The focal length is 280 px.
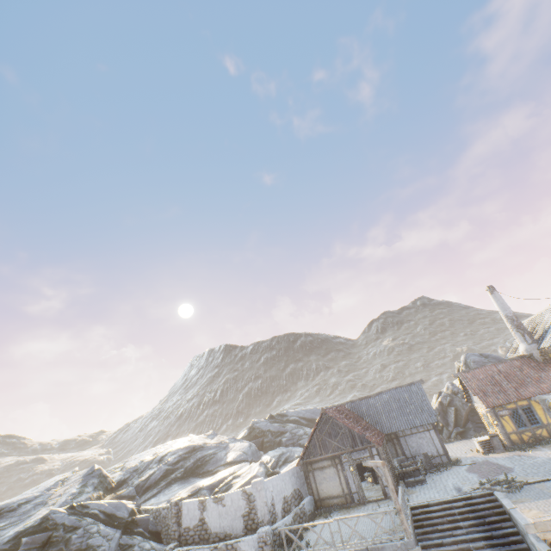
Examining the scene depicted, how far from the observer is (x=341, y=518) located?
43.9 feet

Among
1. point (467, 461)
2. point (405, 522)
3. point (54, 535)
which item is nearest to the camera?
point (405, 522)

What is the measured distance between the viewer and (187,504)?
1758 centimetres

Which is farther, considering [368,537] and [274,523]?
[274,523]

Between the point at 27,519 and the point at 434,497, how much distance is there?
2682 cm

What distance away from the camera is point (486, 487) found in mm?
14844

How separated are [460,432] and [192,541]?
26647mm

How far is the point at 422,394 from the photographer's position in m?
23.9

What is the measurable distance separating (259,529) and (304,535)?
292 centimetres

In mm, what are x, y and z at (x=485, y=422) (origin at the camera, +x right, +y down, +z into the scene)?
(18203, 12746, 23922)

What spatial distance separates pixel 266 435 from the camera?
36.9 metres

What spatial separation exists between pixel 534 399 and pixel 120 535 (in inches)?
1165

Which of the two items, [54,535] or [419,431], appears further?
[419,431]

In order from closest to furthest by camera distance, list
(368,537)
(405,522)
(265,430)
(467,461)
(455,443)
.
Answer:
(405,522)
(368,537)
(467,461)
(455,443)
(265,430)

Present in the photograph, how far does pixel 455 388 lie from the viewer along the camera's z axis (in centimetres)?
3108

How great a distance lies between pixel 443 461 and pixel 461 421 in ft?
32.1

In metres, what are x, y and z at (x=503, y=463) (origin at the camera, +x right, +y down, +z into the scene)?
(14.98, 12.38, 18.12)

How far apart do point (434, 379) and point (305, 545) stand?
67543mm

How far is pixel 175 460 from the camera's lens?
1098 inches

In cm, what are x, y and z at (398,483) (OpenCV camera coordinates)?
(861, 1459, 1933)

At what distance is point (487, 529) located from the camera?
43.6 feet

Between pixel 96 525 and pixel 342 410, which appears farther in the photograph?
pixel 342 410

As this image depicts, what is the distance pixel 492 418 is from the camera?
66.4 feet
